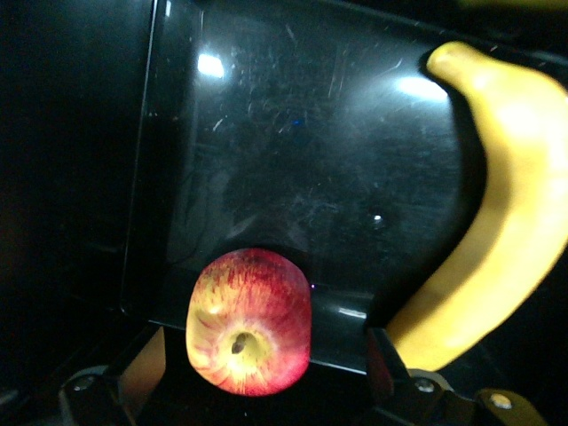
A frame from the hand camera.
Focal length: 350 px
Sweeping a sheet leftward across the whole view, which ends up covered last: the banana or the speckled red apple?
the speckled red apple
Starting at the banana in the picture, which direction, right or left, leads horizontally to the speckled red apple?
left
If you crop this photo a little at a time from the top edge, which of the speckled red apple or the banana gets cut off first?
the banana
